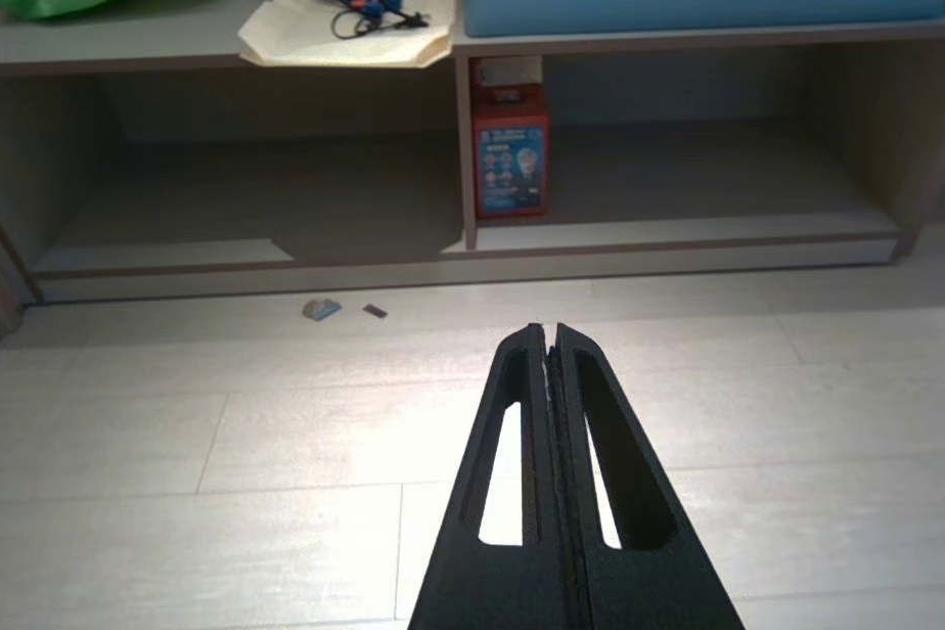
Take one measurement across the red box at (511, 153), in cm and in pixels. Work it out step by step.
True size ≈ 22.6 cm
Edges: (509, 86), (514, 216)
Size in the image = √((514 - 509)² + (216 - 86)²) = 130 px
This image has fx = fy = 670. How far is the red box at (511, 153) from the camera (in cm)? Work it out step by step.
Distance from the camera = focal length · true size / size in the image = 670 · 22.6 / 130 = 116.5 cm
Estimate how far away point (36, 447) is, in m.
0.97
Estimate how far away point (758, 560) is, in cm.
82.1
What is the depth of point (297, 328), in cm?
114.9
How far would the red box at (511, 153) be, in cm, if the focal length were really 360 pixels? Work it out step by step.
Distance from the camera = focal length · true size / size in the image = 360 · 22.6 / 130 = 62.6 cm
